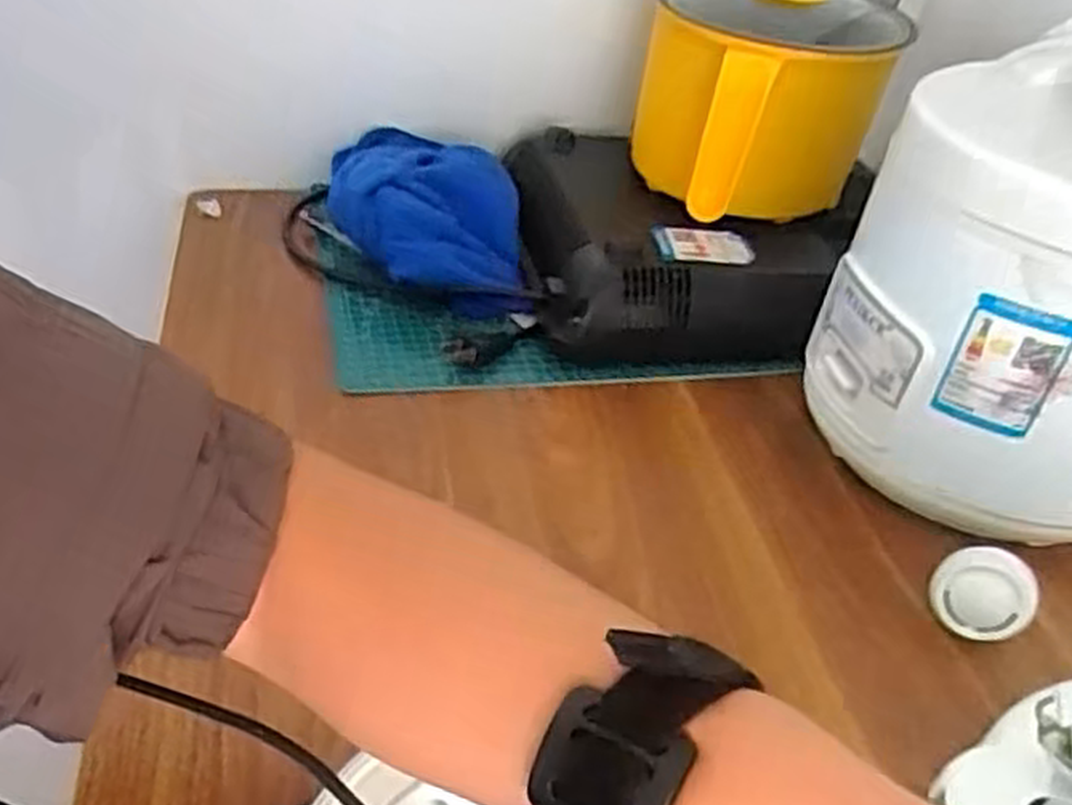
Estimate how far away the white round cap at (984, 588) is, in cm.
47.2
